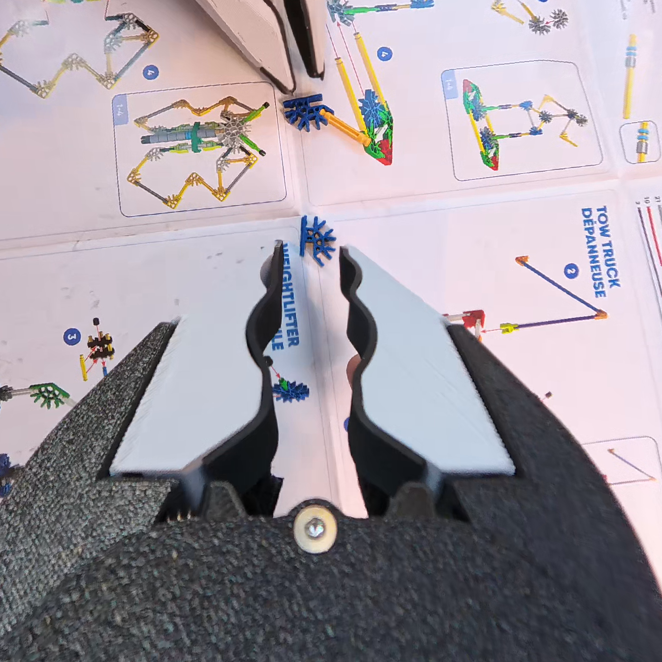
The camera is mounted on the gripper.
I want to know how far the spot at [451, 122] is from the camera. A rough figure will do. Approximately 16 centimeters.
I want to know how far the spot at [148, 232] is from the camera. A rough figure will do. Approximately 15 centimeters.
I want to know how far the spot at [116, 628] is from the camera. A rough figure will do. Approximately 5 centimeters.
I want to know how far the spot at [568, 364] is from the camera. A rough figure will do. Approximately 17 centimeters.
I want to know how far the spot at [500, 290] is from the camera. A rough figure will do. Approximately 17 centimeters.
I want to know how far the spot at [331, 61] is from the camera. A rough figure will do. Approximately 16 centimeters.
